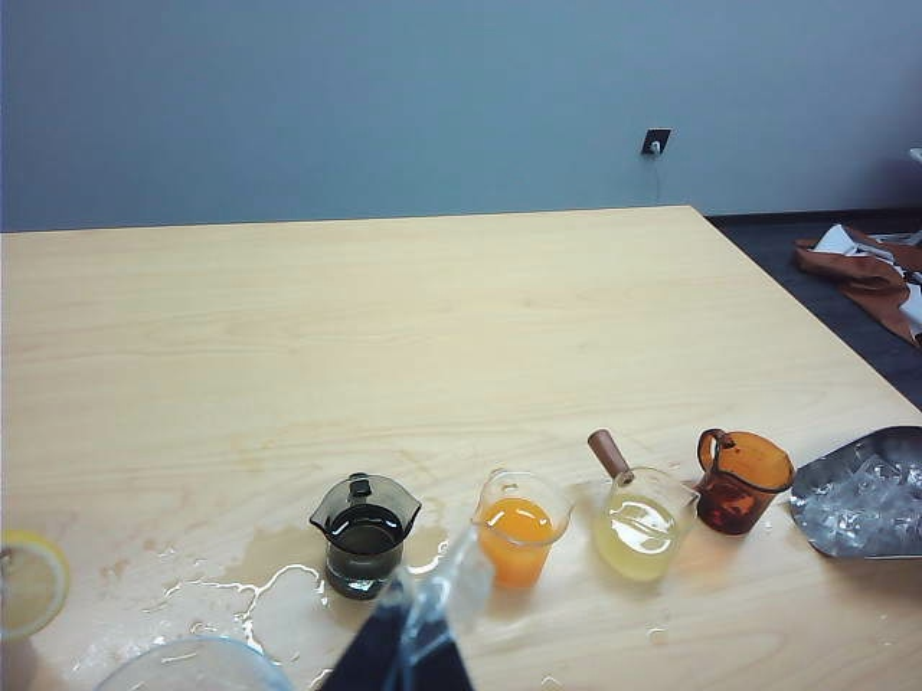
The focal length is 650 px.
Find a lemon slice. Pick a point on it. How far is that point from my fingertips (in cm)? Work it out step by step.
Where the fingertips would meet: pixel (409, 609), depth ≈ 9.5 cm
Lemon slice: pixel (29, 583), depth ≈ 30.9 cm
Ahead = object depth − fingertip depth = 30.9 − 9.5 = 21.4 cm
Right of the fingertips ≈ -20.1 cm
Down from the fingertips ≈ 7.4 cm
Straight-line distance = √(ahead² + right² + down²) = √(21.4² + (-20.1)² + 7.4²) = 30.3 cm
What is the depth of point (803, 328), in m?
0.754
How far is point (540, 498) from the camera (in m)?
0.452
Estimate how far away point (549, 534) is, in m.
0.429
